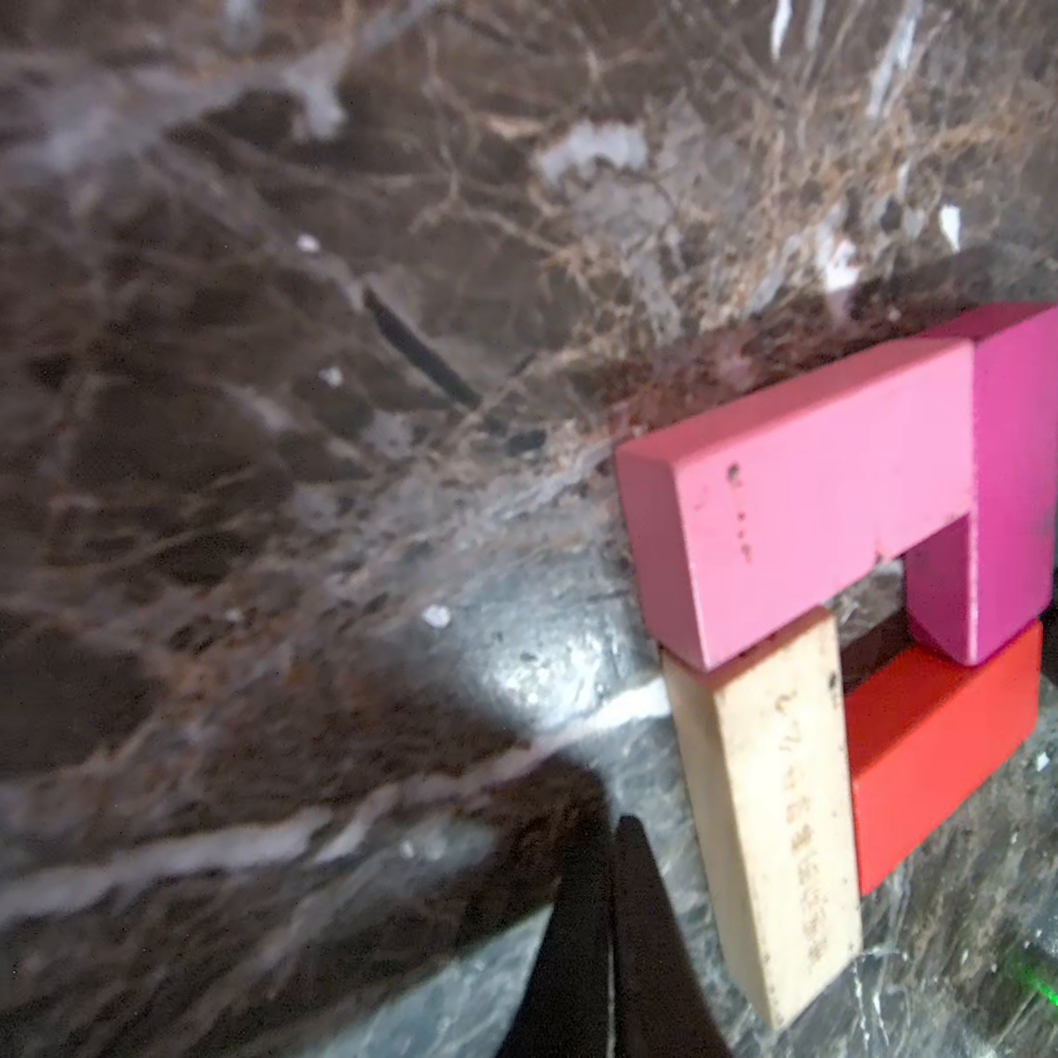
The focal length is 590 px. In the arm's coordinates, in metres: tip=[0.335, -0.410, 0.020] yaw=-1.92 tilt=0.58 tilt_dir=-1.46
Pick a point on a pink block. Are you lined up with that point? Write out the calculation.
Pink block: at (793, 487)
Going straight down, the gripper lands at: (597, 839)
Error right in the image ≈ 0.021 m
Error up in the image ≈ 0.056 m
Image right, in the arm's axes = (cos(yaw), sin(yaw)) = (cos(-1.92), sin(-1.92)) = (-0.342, -0.940)
Image up, in the arm's axes = (-sin(yaw), cos(yaw)) = (0.940, -0.342)
Move = error right * image right + error up * image up = 0.021 * (-0.342, -0.940) + 0.056 * (0.940, -0.342) = (0.045, -0.039) m
Goal = tip + move = (0.335, -0.410) + (0.045, -0.039) = (0.380, -0.449) m
Length of the move = sqrt(0.045^2 + (-0.039)^2) = 0.060 m
Lined up (within 0.02 m)? 0.060 >= 0.02, so no
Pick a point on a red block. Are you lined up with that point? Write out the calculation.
Red block: at (934, 718)
Going straight down, the gripper lands at: (597, 839)
Error right in the image ≈ 0.064 m
Error up in the image ≈ 0.008 m
Image right, in the arm's axes = (cos(yaw), sin(yaw)) = (cos(-1.92), sin(-1.92)) = (-0.342, -0.940)
Image up, in the arm's axes = (-sin(yaw), cos(yaw)) = (0.940, -0.342)
Move = error right * image right + error up * image up = 0.064 * (-0.342, -0.940) + 0.008 * (0.940, -0.342) = (-0.014, -0.063) m
Goal = tip + move = (0.335, -0.410) + (-0.014, -0.063) = (0.321, -0.473) m
Length of the move = sqrt((-0.014)^2 + (-0.063)^2) = 0.065 m
Lined up (within 0.02 m)? 0.065 >= 0.02, so no
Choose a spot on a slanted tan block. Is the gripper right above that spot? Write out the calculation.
Slanted tan block: at (757, 718)
Going straight down, the gripper lands at: (597, 839)
Error right in the image ≈ 0.019 m
Error up in the image ≈ 0.022 m
Image right, in the arm's axes = (cos(yaw), sin(yaw)) = (cos(-1.92), sin(-1.92)) = (-0.342, -0.940)
Image up, in the arm's axes = (-sin(yaw), cos(yaw)) = (0.940, -0.342)
Move = error right * image right + error up * image up = 0.019 * (-0.342, -0.940) + 0.022 * (0.940, -0.342) = (0.014, -0.025) m
Goal = tip + move = (0.335, -0.410) + (0.014, -0.025) = (0.349, -0.435) m
Length of the move = sqrt(0.014^2 + (-0.025)^2) = 0.029 m
Lined up (within 0.02 m)? 0.029 >= 0.02, so no
